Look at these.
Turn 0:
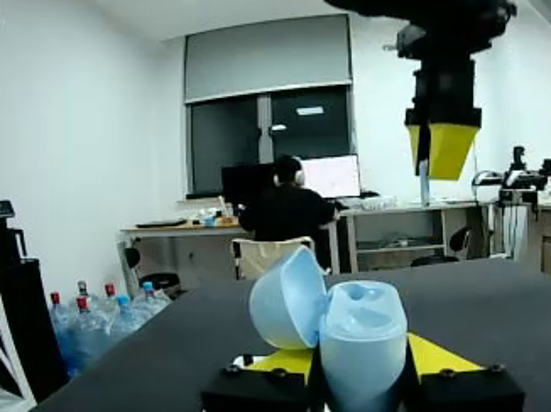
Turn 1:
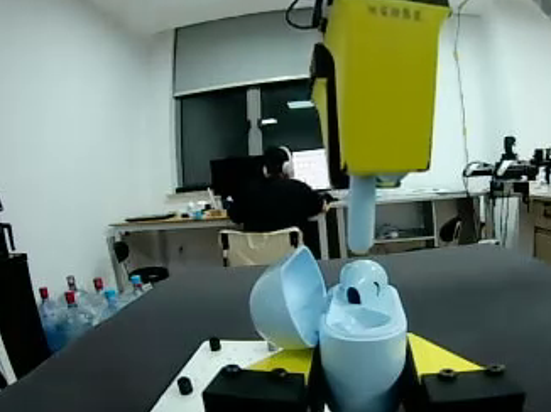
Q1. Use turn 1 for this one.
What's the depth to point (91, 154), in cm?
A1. about 238 cm

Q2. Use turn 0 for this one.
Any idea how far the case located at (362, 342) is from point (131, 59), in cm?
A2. about 322 cm

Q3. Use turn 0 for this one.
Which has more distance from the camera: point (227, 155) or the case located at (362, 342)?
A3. point (227, 155)

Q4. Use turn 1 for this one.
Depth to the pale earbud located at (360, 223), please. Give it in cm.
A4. about 9 cm

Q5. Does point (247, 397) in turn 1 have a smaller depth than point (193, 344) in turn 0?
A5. yep

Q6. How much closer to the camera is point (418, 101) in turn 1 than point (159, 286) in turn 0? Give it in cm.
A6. 220 cm

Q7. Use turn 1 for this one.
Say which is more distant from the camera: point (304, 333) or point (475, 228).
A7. point (475, 228)

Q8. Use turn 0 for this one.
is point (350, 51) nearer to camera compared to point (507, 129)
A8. nope

